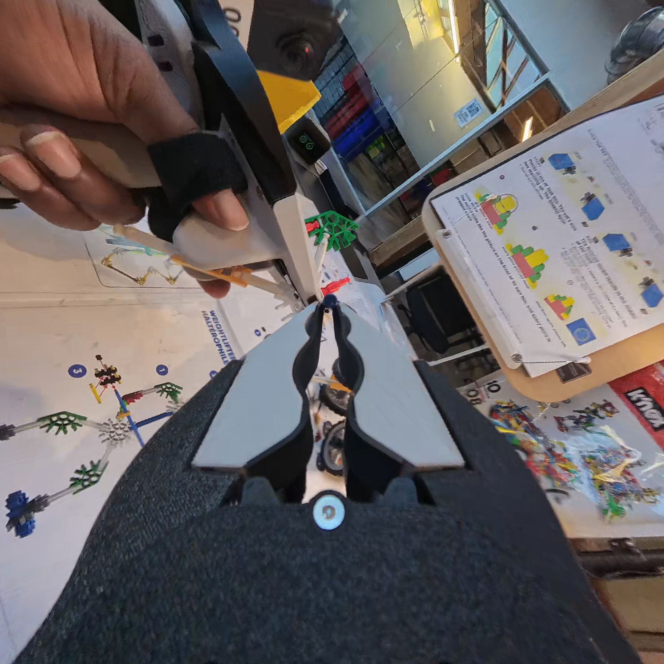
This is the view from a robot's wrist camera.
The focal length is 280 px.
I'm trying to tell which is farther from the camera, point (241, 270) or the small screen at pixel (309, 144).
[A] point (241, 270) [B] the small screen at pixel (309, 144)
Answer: B
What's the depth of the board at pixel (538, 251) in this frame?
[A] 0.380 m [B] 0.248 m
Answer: A
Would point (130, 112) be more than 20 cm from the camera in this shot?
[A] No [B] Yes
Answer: A
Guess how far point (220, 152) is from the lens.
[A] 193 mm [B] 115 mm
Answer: B
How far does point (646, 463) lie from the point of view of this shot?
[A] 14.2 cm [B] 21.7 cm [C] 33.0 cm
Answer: C
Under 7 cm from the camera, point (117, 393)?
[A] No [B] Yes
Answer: A
